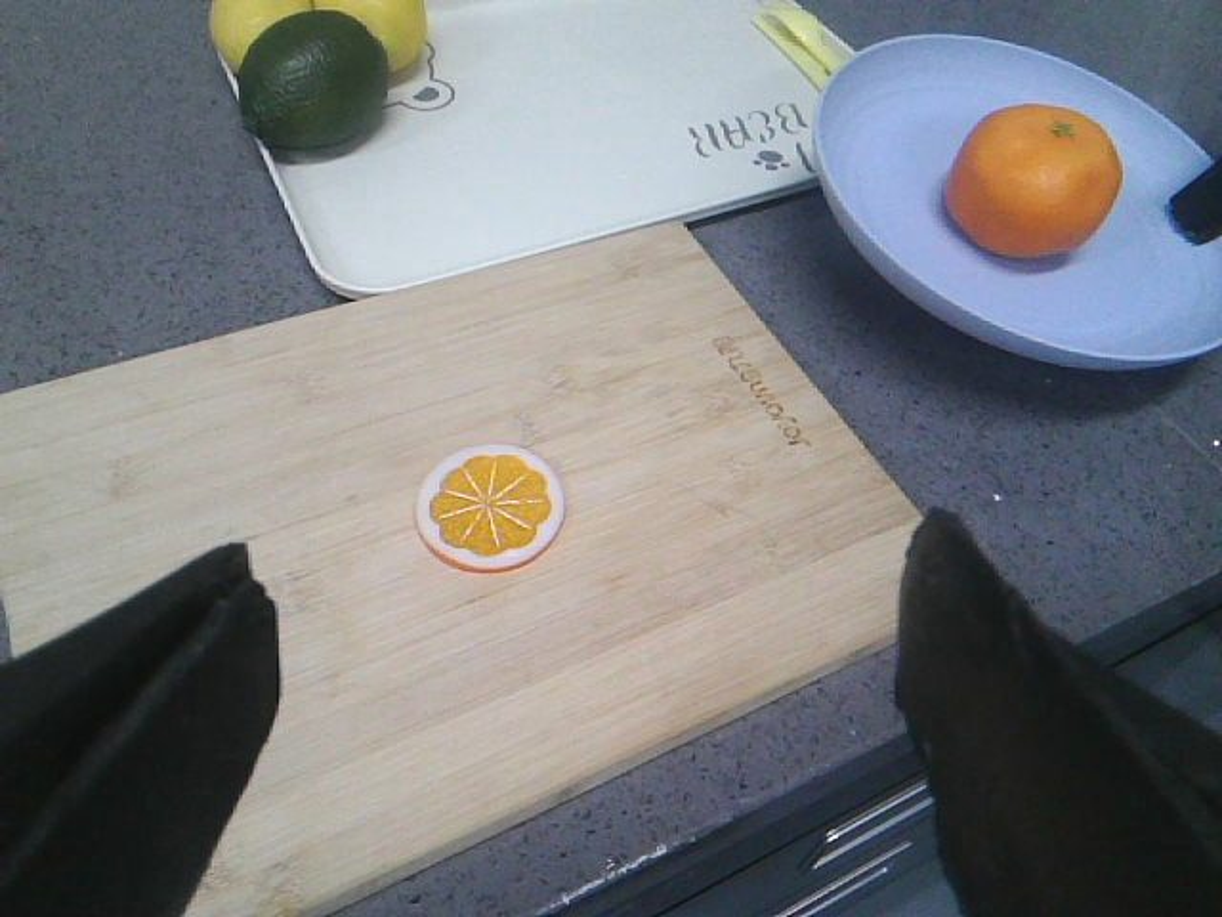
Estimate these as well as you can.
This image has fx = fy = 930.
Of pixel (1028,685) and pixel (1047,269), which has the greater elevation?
pixel (1028,685)
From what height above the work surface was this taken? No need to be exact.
12 inches
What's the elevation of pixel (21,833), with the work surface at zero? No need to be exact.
10 inches
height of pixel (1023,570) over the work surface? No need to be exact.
0 inches
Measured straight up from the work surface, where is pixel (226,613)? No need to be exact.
9 inches
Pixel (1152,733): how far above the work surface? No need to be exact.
10 inches
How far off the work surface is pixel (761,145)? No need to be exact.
0 inches
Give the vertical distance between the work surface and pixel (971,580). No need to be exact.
9 inches
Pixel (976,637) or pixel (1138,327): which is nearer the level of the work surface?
pixel (1138,327)
